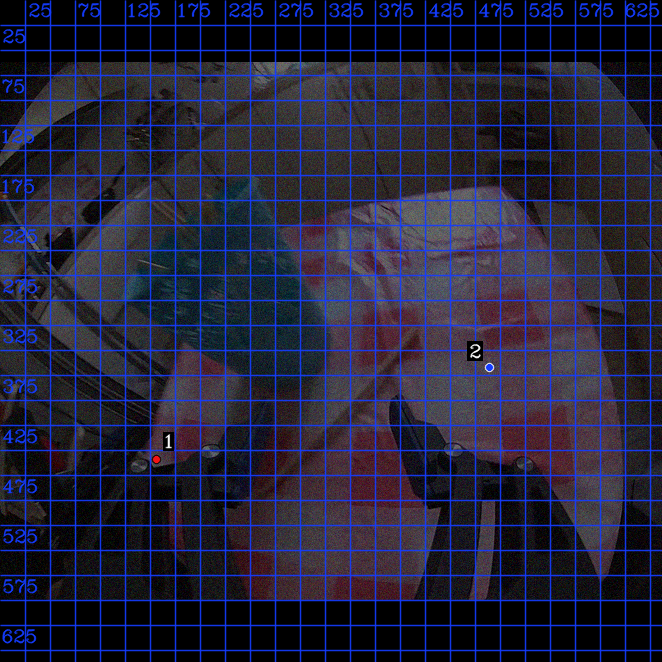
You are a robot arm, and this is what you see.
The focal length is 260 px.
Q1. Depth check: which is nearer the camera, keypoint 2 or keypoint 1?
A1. Keypoint 2.

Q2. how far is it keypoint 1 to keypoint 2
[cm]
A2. Roughly 37.0 cm.

